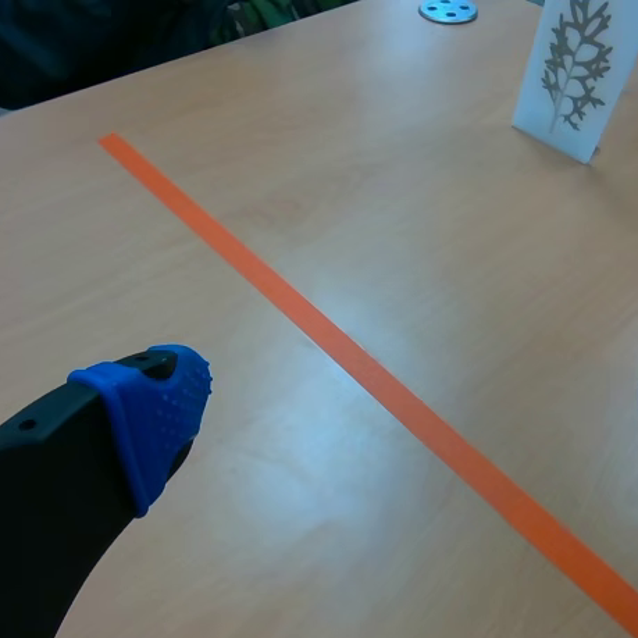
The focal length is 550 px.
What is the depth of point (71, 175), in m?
0.44
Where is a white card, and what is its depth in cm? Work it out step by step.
Pixel: (587, 47)
Edges: (533, 42), (624, 82)
Size in the image = sqrt((624 - 533)^2 + (82 - 42)^2) = 99 px
True size ≈ 8.2 cm
Depth = focal length * true size / size in the image = 550 * 8.2 / 99 = 45.6 cm
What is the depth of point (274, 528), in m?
0.28
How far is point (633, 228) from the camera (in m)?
0.43
